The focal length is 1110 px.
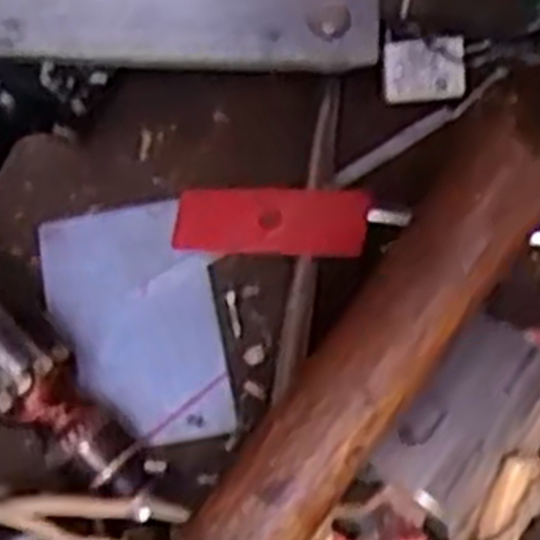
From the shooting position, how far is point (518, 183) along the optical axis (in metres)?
0.26

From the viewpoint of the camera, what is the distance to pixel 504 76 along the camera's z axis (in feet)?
1.26

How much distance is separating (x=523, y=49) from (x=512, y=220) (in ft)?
0.46

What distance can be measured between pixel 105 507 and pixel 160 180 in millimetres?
151

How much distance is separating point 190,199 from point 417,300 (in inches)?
4.79

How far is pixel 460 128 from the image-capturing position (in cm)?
37.1

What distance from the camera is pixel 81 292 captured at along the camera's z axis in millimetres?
335

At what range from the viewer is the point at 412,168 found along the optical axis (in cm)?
36.3

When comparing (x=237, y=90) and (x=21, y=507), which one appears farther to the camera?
(x=237, y=90)

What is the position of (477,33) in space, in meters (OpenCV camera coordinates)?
(0.069, -0.078, 0.376)

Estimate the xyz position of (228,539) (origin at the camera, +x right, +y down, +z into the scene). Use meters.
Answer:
(-0.009, 0.060, 0.244)

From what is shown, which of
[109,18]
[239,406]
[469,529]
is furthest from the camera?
[109,18]

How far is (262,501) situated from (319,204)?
0.406 feet

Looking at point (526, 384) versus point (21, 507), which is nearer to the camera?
point (21, 507)

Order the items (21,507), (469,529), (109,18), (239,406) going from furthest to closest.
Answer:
(109,18)
(239,406)
(469,529)
(21,507)

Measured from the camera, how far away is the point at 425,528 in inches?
10.05

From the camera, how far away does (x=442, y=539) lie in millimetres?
258

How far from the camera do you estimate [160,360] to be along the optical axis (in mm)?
324

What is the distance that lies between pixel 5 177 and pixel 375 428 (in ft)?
0.57

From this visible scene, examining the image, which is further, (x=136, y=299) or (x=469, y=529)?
(x=136, y=299)

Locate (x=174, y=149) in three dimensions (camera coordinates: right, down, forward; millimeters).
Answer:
(-32, -40, 370)

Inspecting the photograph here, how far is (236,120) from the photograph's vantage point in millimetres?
376

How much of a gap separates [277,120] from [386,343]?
0.472 ft
